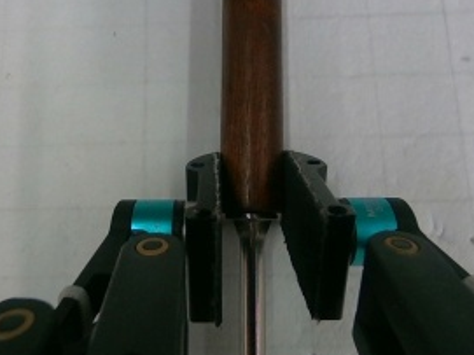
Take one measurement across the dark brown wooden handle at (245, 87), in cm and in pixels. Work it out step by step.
Real size: about 1.4 cm
Opposite edges: (223, 87), (280, 87)
Size in the image = 280 - 223 = 57 px
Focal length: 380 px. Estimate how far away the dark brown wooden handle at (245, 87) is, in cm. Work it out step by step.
Distance = focal length * real size / size in the image = 380 * 1.4 / 57 = 9.3 cm
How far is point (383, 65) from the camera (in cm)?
11.6
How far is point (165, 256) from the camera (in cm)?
5.8
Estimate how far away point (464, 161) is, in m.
0.110
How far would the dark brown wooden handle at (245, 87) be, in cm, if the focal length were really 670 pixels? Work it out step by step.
Distance = focal length * real size / size in the image = 670 * 1.4 / 57 = 16.5 cm
